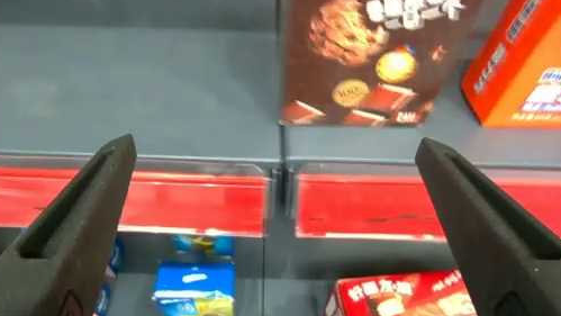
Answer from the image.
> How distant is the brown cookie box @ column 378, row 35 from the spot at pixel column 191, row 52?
15.1 centimeters
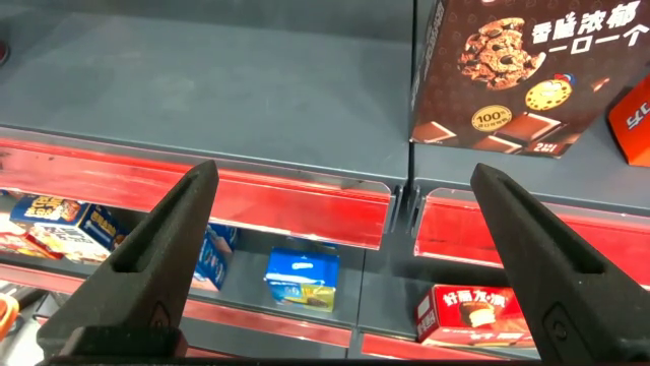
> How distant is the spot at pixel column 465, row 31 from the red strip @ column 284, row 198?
13.2 centimeters
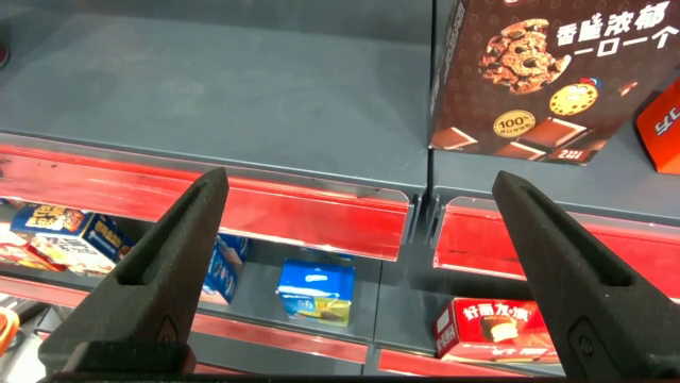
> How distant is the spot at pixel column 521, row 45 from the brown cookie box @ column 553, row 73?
2.3 centimeters
